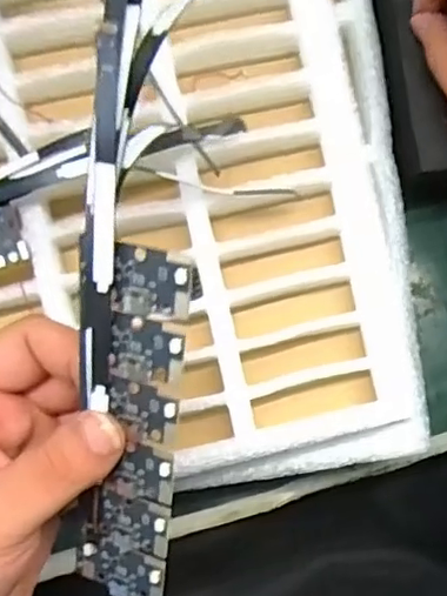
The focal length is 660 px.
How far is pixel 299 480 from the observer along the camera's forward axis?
414 millimetres

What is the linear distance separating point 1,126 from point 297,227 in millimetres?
152

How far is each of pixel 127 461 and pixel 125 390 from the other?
2.6cm

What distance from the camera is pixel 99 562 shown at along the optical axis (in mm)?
245

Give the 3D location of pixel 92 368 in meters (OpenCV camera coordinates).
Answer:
(-0.044, 0.026, 0.229)

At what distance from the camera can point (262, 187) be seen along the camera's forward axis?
1.157 feet

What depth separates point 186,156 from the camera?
0.360 m

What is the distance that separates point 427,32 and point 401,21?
0.021m

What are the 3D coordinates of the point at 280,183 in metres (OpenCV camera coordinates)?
(0.031, -0.056, 0.358)

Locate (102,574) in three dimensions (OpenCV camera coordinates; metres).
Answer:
(-0.047, 0.107, 0.245)

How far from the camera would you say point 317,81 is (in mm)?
367

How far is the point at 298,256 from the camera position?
1.184 ft

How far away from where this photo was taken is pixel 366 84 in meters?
0.392

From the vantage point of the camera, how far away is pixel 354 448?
34.8 centimetres

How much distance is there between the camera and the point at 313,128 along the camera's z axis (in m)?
0.366

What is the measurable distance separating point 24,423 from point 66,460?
45 millimetres

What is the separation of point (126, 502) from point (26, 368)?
6.0 centimetres
